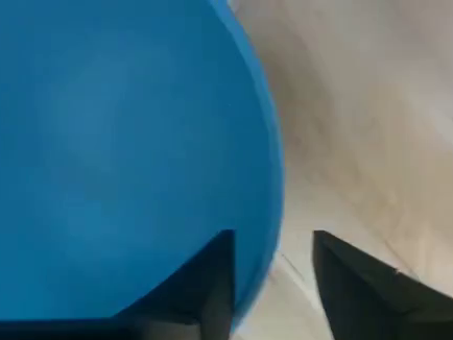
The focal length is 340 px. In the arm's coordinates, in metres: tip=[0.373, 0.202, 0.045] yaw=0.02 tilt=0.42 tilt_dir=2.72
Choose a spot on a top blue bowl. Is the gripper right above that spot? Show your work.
Top blue bowl: pixel (99, 152)
Spot straight below the gripper: (315, 209)
Offset right in the picture ≈ -0.100 m
Offset up in the picture ≈ 0.025 m
Picture right, in the arm's axes = (cos(yaw), sin(yaw)) = (cos(0.02), sin(0.02)) = (1.000, 0.020)
Picture up, in the arm's axes = (-sin(yaw), cos(yaw)) = (-0.020, 1.000)
Move = offset right · picture right + offset up · picture up = -0.100 · (1.000, 0.020) + 0.025 · (-0.020, 1.000) = (-0.101, 0.023) m
Goal = tip + move = (0.373, 0.202) + (-0.101, 0.023) = (0.272, 0.225) m
Length of the move = √((-0.101)² + 0.023²) = 0.104 m
Lined up (within 0.02 m)? 0.104 ≥ 0.02, so no
